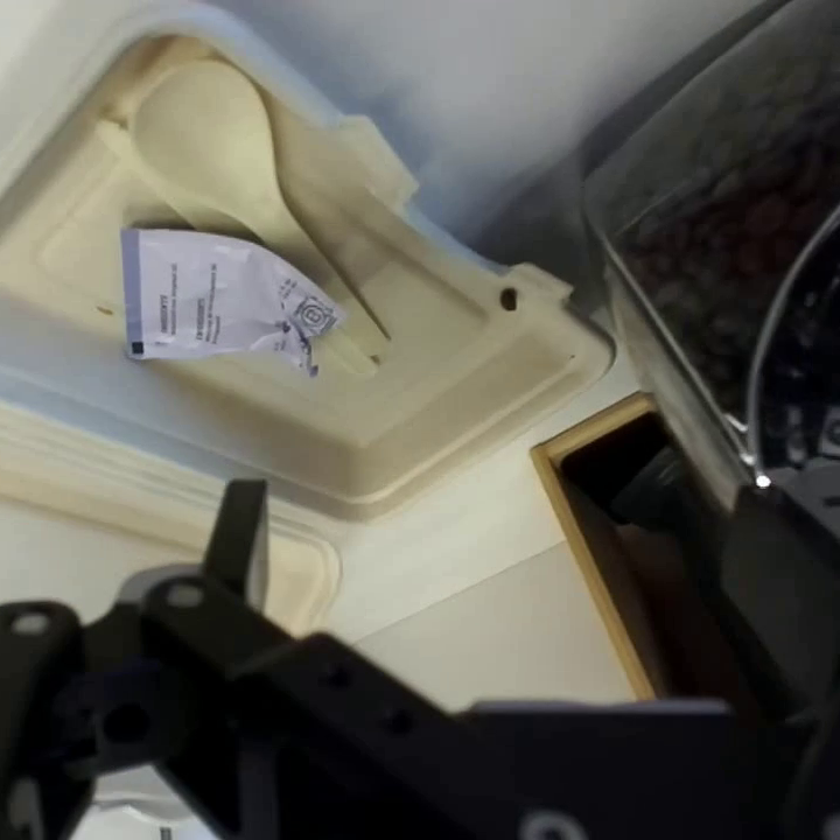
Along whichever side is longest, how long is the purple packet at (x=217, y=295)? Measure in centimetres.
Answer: My estimate is 7.3 centimetres.
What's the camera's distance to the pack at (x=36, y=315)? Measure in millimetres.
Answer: It's 278 millimetres away.
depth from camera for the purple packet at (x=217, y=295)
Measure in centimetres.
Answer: I'd estimate 27.5 centimetres.
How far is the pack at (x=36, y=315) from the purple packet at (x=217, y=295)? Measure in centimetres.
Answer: That's roughly 5.9 centimetres.
